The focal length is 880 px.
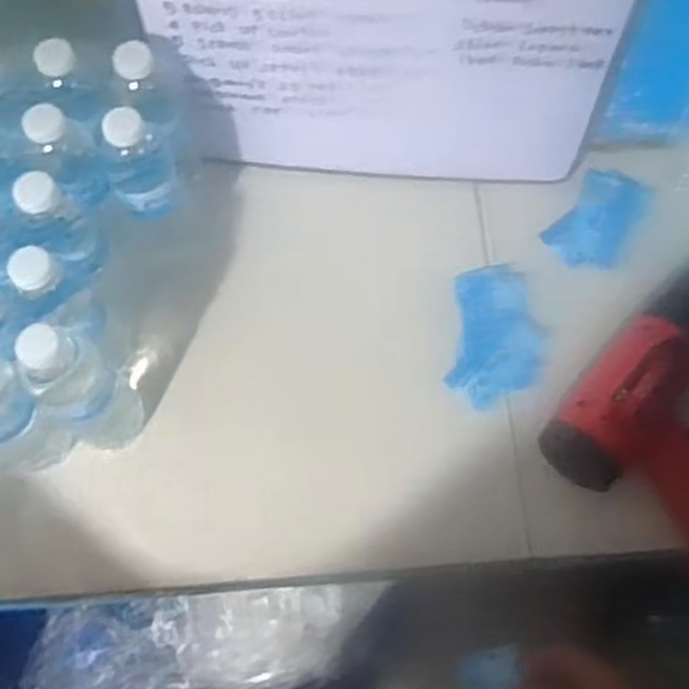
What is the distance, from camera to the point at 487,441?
79.0cm

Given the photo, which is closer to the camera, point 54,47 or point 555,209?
point 54,47

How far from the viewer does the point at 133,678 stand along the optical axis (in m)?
1.058

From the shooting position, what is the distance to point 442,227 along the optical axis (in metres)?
0.857

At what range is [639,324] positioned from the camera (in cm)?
77.8

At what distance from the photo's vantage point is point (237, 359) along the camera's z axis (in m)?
0.818

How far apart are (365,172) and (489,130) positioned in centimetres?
13.2

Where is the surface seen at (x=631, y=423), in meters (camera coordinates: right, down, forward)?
(0.233, 0.061, 0.720)

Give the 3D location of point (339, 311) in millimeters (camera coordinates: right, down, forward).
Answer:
(-5, -33, 831)

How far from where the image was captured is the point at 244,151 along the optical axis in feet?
2.788

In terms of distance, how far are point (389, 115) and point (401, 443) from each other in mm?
292

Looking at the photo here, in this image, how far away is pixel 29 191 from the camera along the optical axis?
648 millimetres

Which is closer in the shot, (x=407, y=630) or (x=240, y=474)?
(x=240, y=474)

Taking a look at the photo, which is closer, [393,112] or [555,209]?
[393,112]

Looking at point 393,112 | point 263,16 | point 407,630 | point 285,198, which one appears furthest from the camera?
point 407,630

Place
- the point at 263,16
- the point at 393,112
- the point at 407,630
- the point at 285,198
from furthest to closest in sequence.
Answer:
the point at 407,630 > the point at 285,198 > the point at 393,112 > the point at 263,16

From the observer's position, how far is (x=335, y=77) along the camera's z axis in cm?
74.3

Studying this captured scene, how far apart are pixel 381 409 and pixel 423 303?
0.364 ft

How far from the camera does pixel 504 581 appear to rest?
1.512 meters

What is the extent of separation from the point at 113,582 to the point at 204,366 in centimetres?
19.8

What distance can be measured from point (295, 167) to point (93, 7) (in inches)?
9.43

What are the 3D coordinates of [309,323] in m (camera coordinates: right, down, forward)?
(-0.033, -0.022, 0.828)

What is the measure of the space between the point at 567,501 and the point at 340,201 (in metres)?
0.350
